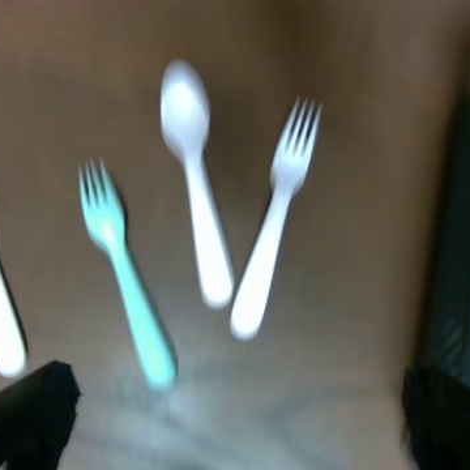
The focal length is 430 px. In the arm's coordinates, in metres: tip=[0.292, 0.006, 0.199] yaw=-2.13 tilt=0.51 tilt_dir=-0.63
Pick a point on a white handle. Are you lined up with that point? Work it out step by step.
White handle: pixel (253, 289)
Spot straight below the gripper: (222, 298)
Error right in the picture ≈ 0.022 m
Error up in the picture ≈ 0.007 m
Picture right, in the arm's axes = (cos(yaw), sin(yaw)) = (cos(-2.13), sin(-2.13)) = (-0.531, -0.848)
Picture up, in the arm's axes = (-sin(yaw), cos(yaw)) = (0.848, -0.531)
Move = error right × picture right + error up × picture up = 0.022 × (-0.531, -0.848) + 0.007 × (0.848, -0.531) = (-0.006, -0.022) m
Goal = tip + move = (0.292, 0.006) + (-0.006, -0.022) = (0.286, -0.016) m
Length of the move = √((-0.006)² + (-0.022)²) = 0.023 m
Lined up (within 0.02 m)? 0.023 ≥ 0.02, so no
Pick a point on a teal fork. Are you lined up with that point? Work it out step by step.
Teal fork: pixel (99, 197)
Spot straight below the gripper: (222, 298)
Error right in the picture ≈ -0.086 m
Error up in the picture ≈ 0.069 m
Picture right, in the arm's axes = (cos(yaw), sin(yaw)) = (cos(-2.13), sin(-2.13)) = (-0.531, -0.848)
Picture up, in the arm's axes = (-sin(yaw), cos(yaw)) = (0.848, -0.531)
Move = error right × picture right + error up × picture up = -0.086 × (-0.531, -0.848) + 0.069 × (0.848, -0.531) = (0.104, 0.036) m
Goal = tip + move = (0.292, 0.006) + (0.104, 0.036) = (0.396, 0.042) m
Length of the move = √(0.104² + 0.036²) = 0.110 m
Lined up (within 0.02 m)? 0.110 ≥ 0.02, so no
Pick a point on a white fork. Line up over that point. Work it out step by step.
White fork: pixel (294, 149)
Spot straight below the gripper: (222, 298)
Error right in the picture ≈ 0.050 m
Error up in the picture ≈ 0.107 m
Picture right, in the arm's axes = (cos(yaw), sin(yaw)) = (cos(-2.13), sin(-2.13)) = (-0.531, -0.848)
Picture up, in the arm's axes = (-sin(yaw), cos(yaw)) = (0.848, -0.531)
Move = error right × picture right + error up × picture up = 0.050 × (-0.531, -0.848) + 0.107 × (0.848, -0.531) = (0.064, -0.099) m
Goal = tip + move = (0.292, 0.006) + (0.064, -0.099) = (0.356, -0.093) m
Length of the move = √(0.064² + (-0.099)²) = 0.118 m
Lined up before moving (within 0.02 m)? 0.118 ≥ 0.02, so no
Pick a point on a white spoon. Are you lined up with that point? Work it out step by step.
White spoon: pixel (184, 102)
Spot straight below the gripper: (222, 298)
Error right in the picture ≈ -0.028 m
Error up in the picture ≈ 0.138 m
Picture right, in the arm's axes = (cos(yaw), sin(yaw)) = (cos(-2.13), sin(-2.13)) = (-0.531, -0.848)
Picture up, in the arm's axes = (-sin(yaw), cos(yaw)) = (0.848, -0.531)
Move = error right × picture right + error up × picture up = -0.028 × (-0.531, -0.848) + 0.138 × (0.848, -0.531) = (0.132, -0.050) m
Goal = tip + move = (0.292, 0.006) + (0.132, -0.050) = (0.424, -0.044) m
Length of the move = √(0.132² + (-0.050)²) = 0.141 m
Lined up (within 0.02 m)? 0.141 ≥ 0.02, so no
